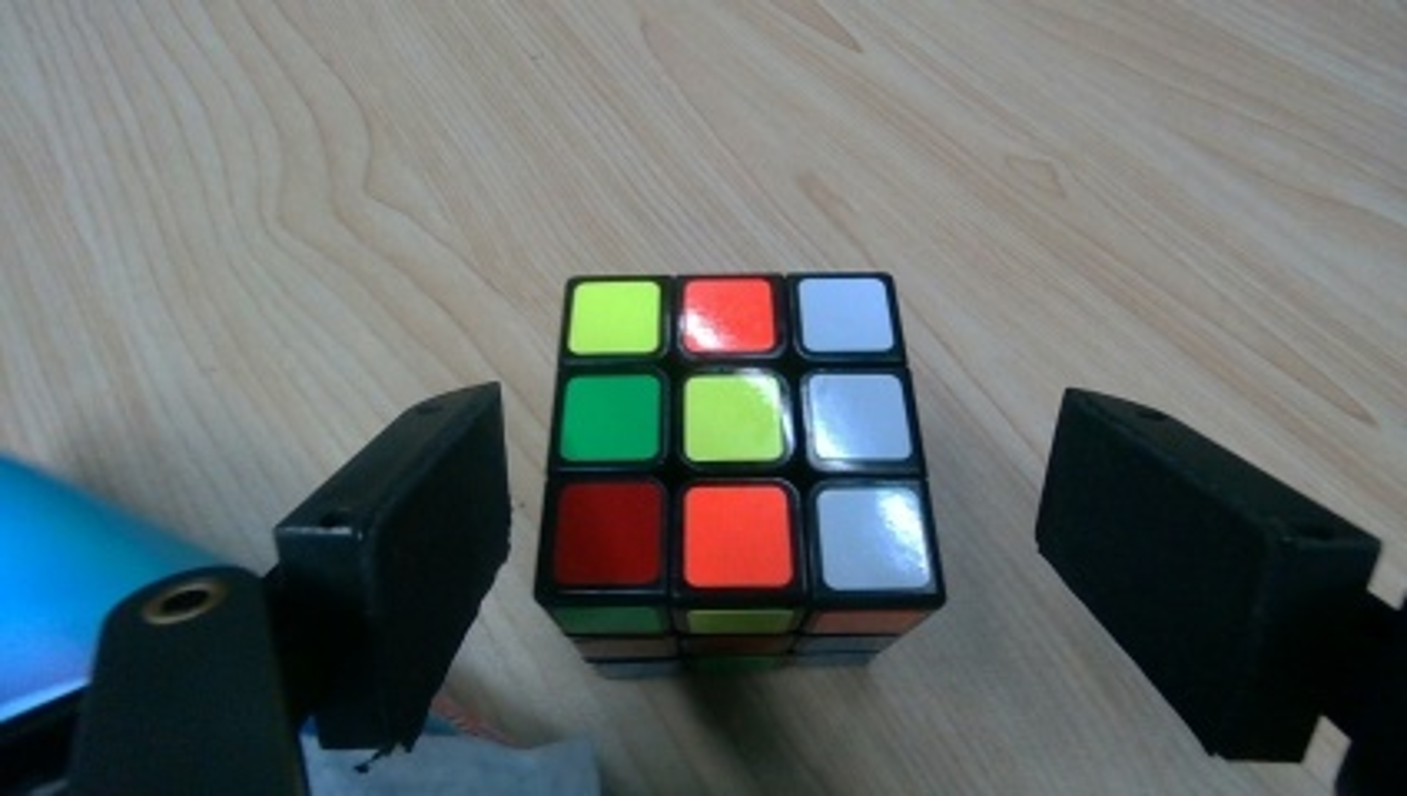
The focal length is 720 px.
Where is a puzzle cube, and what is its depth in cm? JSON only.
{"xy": [741, 456], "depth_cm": 10.4}
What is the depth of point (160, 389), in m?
0.18
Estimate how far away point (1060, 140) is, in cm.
22.0
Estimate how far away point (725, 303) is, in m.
0.12
